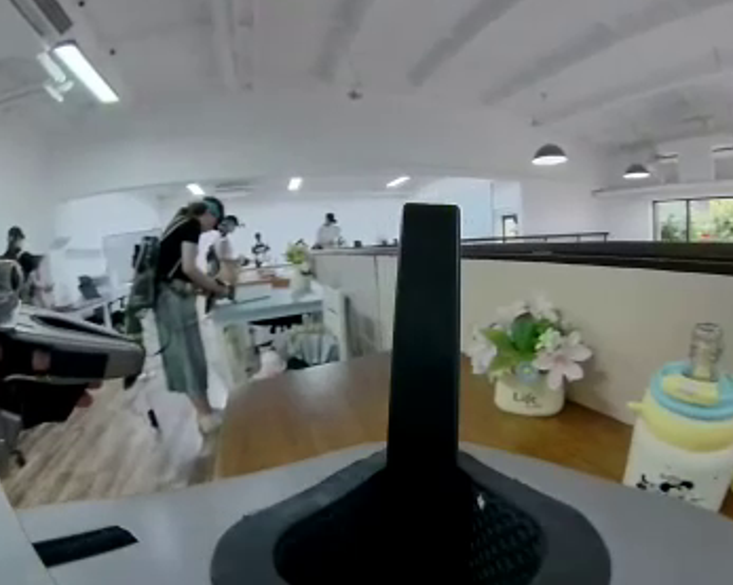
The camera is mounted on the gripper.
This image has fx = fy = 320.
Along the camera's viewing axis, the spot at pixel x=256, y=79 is 373.7 centimeters out.
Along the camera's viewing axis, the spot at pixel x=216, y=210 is 190.3 centimeters out.
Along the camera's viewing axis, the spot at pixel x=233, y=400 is 68.8 centimeters out.
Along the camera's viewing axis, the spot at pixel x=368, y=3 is 255.2 centimeters out.
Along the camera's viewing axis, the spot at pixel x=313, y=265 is 260.3 centimeters out.
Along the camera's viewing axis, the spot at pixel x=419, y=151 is 459.0 centimeters out.
